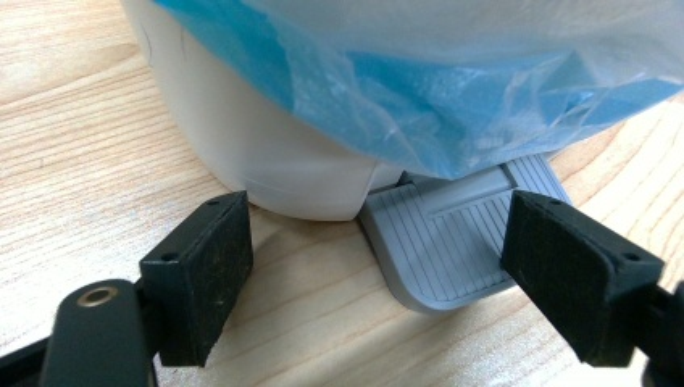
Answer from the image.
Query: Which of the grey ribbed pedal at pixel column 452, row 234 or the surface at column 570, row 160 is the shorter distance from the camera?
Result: grey ribbed pedal at pixel column 452, row 234
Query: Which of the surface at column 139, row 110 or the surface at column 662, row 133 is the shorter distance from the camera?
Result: surface at column 139, row 110
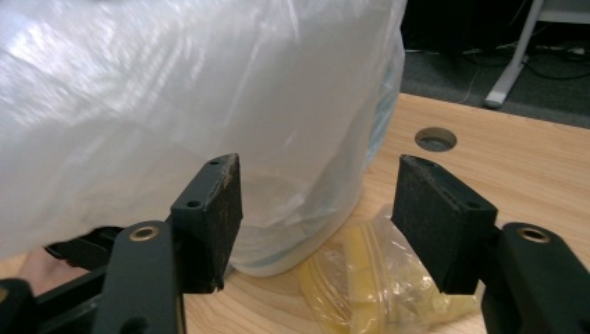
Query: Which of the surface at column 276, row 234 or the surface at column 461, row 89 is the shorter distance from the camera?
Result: surface at column 276, row 234
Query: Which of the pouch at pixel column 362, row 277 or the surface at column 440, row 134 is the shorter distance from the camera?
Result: pouch at pixel column 362, row 277
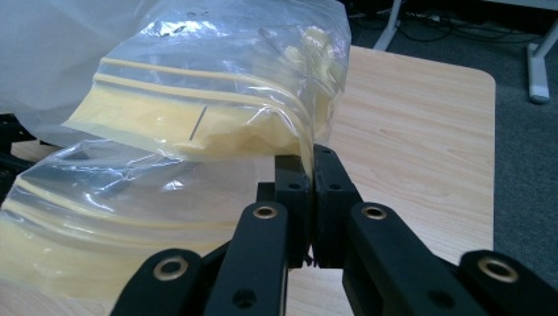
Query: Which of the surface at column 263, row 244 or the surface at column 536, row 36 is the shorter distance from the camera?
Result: surface at column 263, row 244
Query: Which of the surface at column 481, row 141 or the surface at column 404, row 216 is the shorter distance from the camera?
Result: surface at column 404, row 216
